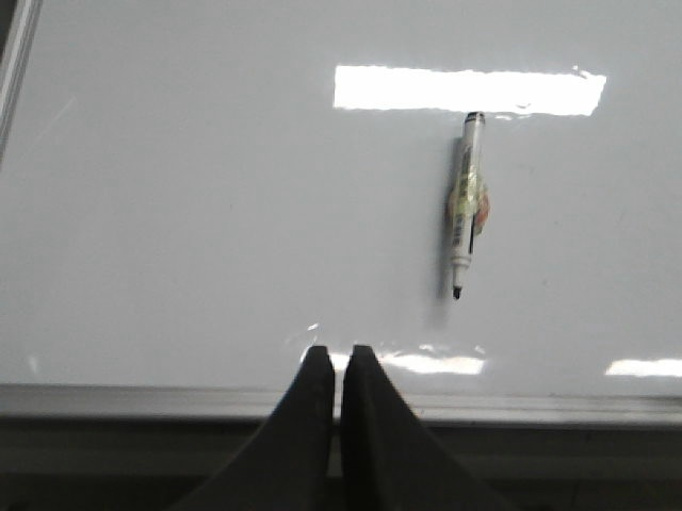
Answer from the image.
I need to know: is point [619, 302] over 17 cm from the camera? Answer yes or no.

yes

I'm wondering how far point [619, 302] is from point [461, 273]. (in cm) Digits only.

12.4

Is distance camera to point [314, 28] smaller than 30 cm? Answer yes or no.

no

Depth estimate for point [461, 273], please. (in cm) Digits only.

34.7

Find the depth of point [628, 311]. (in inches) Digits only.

14.8

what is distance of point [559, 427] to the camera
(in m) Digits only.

0.347

